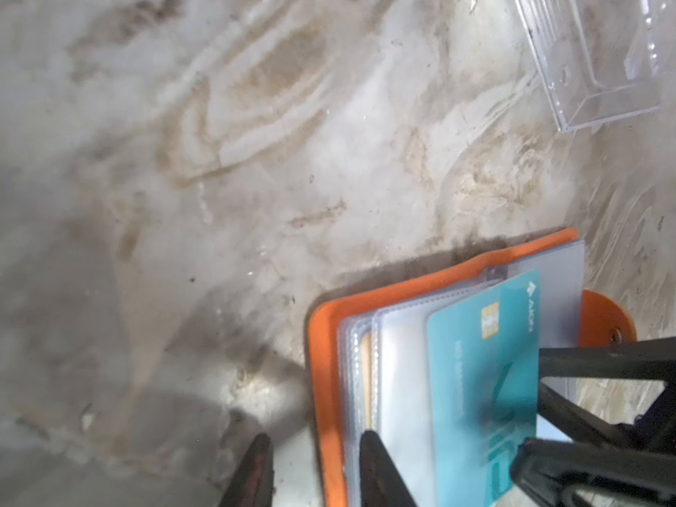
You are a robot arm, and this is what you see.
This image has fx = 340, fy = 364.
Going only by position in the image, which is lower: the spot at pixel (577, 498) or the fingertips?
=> The spot at pixel (577, 498).
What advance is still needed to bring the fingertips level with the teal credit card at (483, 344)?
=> 30 mm.
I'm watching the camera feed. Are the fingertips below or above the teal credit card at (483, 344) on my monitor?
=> Below.
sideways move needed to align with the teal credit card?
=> 58 mm right.
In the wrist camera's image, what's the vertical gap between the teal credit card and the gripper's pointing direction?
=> 11 mm up.
